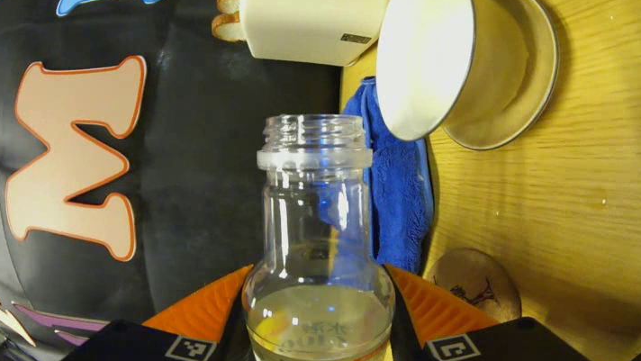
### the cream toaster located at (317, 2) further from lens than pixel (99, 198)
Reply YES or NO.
NO

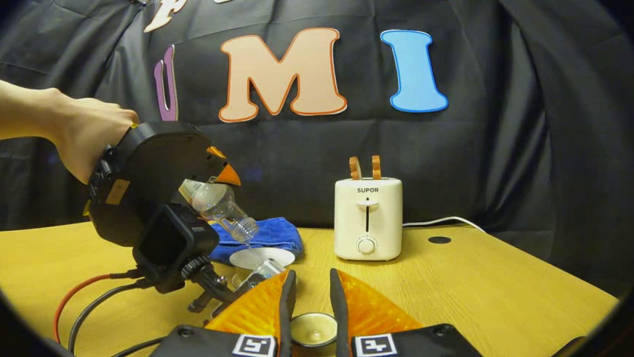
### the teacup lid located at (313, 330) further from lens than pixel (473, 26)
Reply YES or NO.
NO

